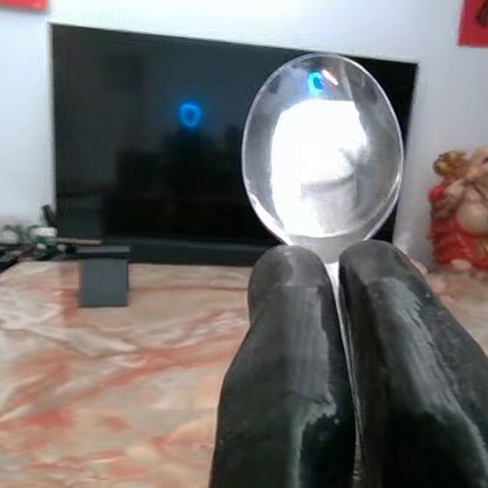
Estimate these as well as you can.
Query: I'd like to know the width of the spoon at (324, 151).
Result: 47mm
